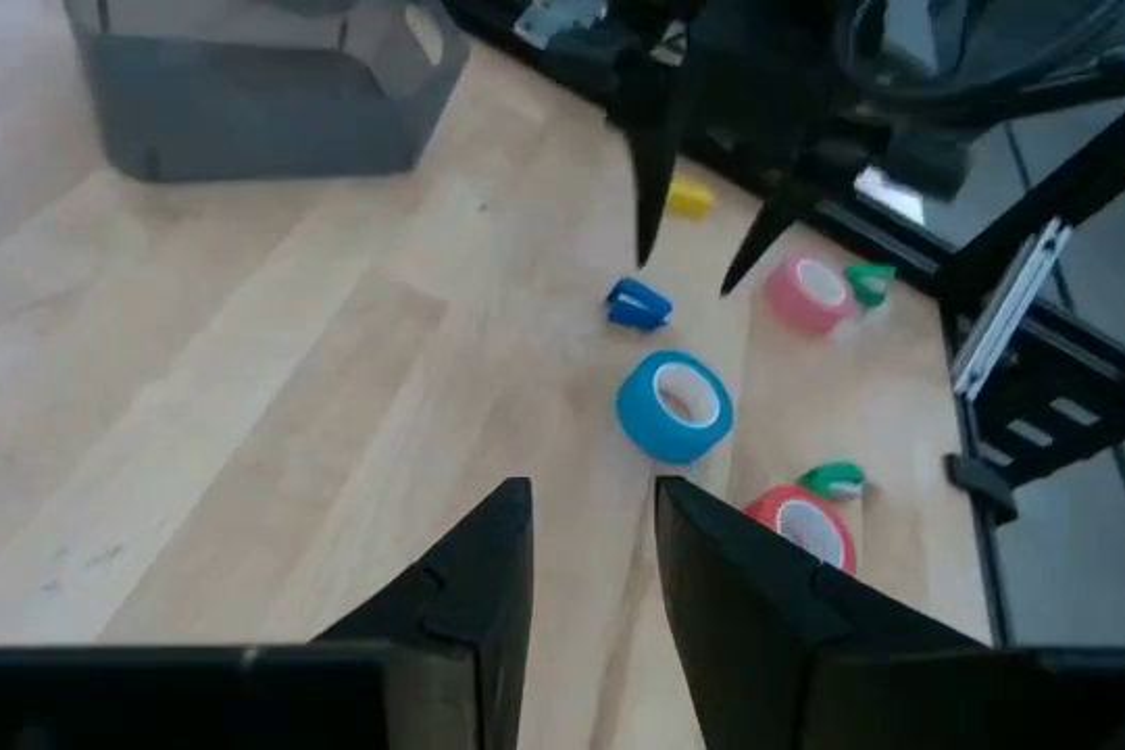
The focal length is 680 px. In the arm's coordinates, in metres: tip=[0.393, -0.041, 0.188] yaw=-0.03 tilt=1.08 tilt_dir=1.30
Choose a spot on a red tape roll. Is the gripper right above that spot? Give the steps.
Red tape roll: at (788, 509)
Going straight down, the gripper lands at: (351, 735)
Offset right in the image ≈ 0.207 m
Offset up in the image ≈ 0.118 m
Image right, in the arm's axes = (cos(yaw), sin(yaw)) = (cos(-0.03), sin(-0.03)) = (1.000, -0.030)
Image up, in the arm's axes = (-sin(yaw), cos(yaw)) = (0.030, 1.000)
Move = offset right * image right + offset up * image up = 0.207 * (1.000, -0.030) + 0.118 * (0.030, 1.000) = (0.211, 0.112) m
Goal = tip + move = (0.393, -0.041) + (0.211, 0.112) = (0.604, 0.071) m
Distance to move = sqrt(0.211^2 + 0.112^2) = 0.239 m
Lined up (within 0.02 m)? 0.239 >= 0.02, so no
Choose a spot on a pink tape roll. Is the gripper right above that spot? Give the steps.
Pink tape roll: at (807, 292)
Going straight down, the gripper lands at: (351, 735)
Offset right in the image ≈ 0.267 m
Offset up in the image ≈ 0.297 m
Image right, in the arm's axes = (cos(yaw), sin(yaw)) = (cos(-0.03), sin(-0.03)) = (1.000, -0.030)
Image up, in the arm's axes = (-sin(yaw), cos(yaw)) = (0.030, 1.000)
Move = offset right * image right + offset up * image up = 0.267 * (1.000, -0.030) + 0.297 * (0.030, 1.000) = (0.276, 0.289) m
Goal = tip + move = (0.393, -0.041) + (0.276, 0.289) = (0.669, 0.248) m
Distance to move = sqrt(0.276^2 + 0.289^2) = 0.400 m
Lined up (within 0.02 m)? 0.400 >= 0.02, so no
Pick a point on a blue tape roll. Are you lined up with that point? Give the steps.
Blue tape roll: at (673, 436)
Going straight down, the gripper lands at: (351, 735)
Offset right in the image ≈ 0.142 m
Offset up in the image ≈ 0.150 m
Image right, in the arm's axes = (cos(yaw), sin(yaw)) = (cos(-0.03), sin(-0.03)) = (1.000, -0.030)
Image up, in the arm's axes = (-sin(yaw), cos(yaw)) = (0.030, 1.000)
Move = offset right * image right + offset up * image up = 0.142 * (1.000, -0.030) + 0.150 * (0.030, 1.000) = (0.146, 0.146) m
Goal = tip + move = (0.393, -0.041) + (0.146, 0.146) = (0.539, 0.105) m
Distance to move = sqrt(0.146^2 + 0.146^2) = 0.206 m
Lined up (within 0.02 m)? 0.206 >= 0.02, so no
